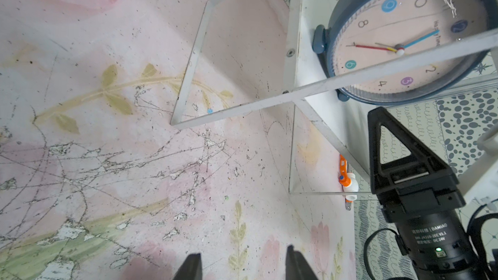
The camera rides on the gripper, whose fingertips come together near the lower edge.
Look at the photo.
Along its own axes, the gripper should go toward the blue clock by 12.9 cm to the right and 8.9 cm up.
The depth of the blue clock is 17.5 cm.
